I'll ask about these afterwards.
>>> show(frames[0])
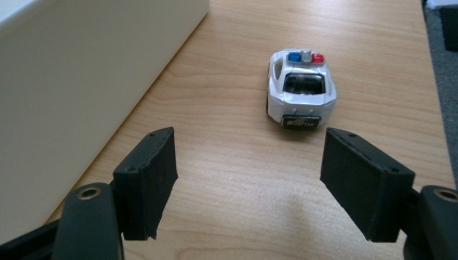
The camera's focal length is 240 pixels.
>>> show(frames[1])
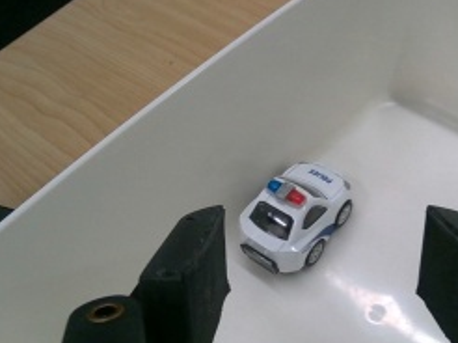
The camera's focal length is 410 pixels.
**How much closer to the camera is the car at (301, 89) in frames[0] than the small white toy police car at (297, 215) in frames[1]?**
5.4 centimeters.

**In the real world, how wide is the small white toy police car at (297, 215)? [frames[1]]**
4.1 centimeters.

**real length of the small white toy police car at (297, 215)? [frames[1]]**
6.3 centimeters.

